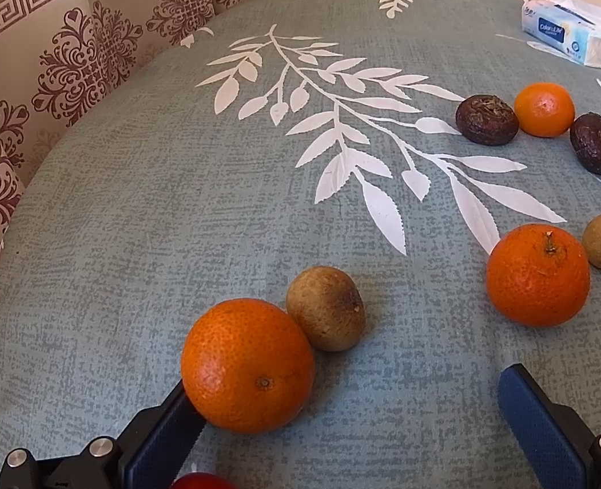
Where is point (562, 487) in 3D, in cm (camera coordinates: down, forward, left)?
(5.5, 4.8, -5.7)

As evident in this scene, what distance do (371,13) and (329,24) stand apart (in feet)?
0.229

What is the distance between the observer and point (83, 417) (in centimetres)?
10.7

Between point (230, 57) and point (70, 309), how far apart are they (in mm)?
263

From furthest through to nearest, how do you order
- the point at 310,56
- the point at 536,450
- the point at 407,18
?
the point at 407,18 → the point at 310,56 → the point at 536,450

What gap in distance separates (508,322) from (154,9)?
1.903ft

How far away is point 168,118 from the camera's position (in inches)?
9.19

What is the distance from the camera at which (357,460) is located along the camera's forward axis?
0.090 m

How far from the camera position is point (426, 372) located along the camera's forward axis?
0.343 feet

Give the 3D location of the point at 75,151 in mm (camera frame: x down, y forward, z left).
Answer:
(-69, 211, 165)

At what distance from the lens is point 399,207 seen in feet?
0.514

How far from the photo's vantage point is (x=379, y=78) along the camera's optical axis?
0.247 meters

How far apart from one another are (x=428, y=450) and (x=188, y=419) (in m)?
0.072

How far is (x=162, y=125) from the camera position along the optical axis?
227 millimetres

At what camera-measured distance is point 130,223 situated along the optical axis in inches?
6.61

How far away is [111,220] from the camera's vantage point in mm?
170

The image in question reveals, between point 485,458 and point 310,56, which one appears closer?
point 485,458

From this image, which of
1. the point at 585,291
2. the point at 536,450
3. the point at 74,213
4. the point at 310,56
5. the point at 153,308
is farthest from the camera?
the point at 310,56

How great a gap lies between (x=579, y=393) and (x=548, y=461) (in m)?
0.047

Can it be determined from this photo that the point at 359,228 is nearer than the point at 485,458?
No

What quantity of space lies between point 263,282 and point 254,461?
0.221 feet

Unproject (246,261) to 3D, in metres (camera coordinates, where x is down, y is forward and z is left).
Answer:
(0.007, 0.146, 0.023)
